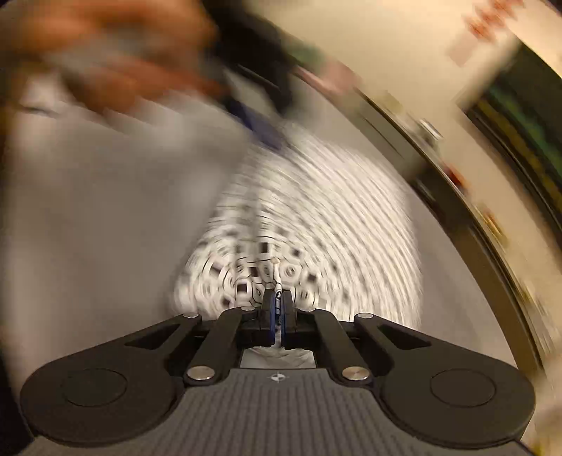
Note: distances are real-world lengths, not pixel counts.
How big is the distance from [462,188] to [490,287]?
0.651m

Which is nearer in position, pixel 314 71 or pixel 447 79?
pixel 447 79

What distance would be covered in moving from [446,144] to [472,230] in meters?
0.673

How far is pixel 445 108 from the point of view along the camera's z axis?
141.9 cm

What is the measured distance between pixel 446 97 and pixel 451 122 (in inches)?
7.60

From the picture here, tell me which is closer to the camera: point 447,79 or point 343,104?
point 447,79

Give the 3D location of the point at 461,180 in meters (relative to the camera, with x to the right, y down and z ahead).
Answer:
(1.160, -0.358, 1.377)

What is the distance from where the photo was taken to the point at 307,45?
2.006 m

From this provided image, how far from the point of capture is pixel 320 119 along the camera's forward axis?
1.669ft

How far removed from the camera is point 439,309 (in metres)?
0.311

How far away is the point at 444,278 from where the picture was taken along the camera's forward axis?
37.8cm

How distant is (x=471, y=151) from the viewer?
136.4 centimetres

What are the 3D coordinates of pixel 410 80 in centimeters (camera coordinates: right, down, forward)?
(97.2, -116.4, 154.1)

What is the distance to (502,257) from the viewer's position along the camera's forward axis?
1119 mm

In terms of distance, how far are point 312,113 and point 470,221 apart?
1274 millimetres

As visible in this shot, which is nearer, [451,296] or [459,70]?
[451,296]

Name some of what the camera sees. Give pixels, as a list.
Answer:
- black-and-white geometric-print cloth (316, 217)

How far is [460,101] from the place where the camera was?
1319mm
